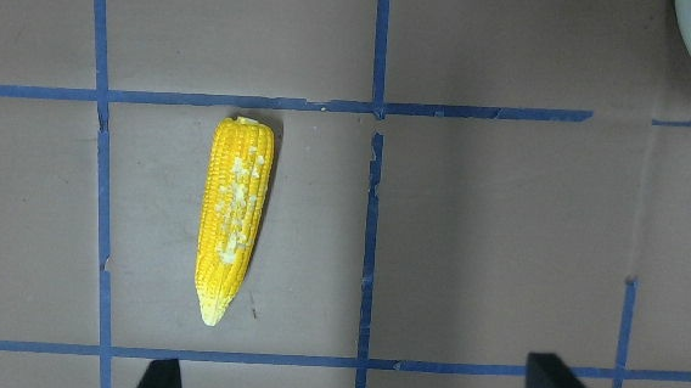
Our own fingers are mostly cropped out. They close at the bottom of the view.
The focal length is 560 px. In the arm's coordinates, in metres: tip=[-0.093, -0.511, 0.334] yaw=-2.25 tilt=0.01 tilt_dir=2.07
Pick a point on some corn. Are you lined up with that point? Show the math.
Corn: at (232, 218)
Going straight down, the gripper lands at: (323, 185)
Gap right in the picture ≈ -0.075 m
Gap up in the picture ≈ -0.019 m
Picture right, in the arm's axes = (cos(yaw), sin(yaw)) = (cos(-2.25), sin(-2.25)) = (-0.628, -0.778)
Picture up, in the arm's axes = (-sin(yaw), cos(yaw)) = (0.778, -0.628)
Move = gap right · picture right + gap up · picture up = -0.075 · (-0.628, -0.778) + (-0.019) · (0.778, -0.628) = (0.032, 0.070) m
Target = tip + move = (-0.093, -0.511) + (0.032, 0.070) = (-0.061, -0.441) m
Length of the move = √(0.032² + 0.070²) = 0.077 m
Lined up (within 0.02 m)? 0.077 ≥ 0.02, so no
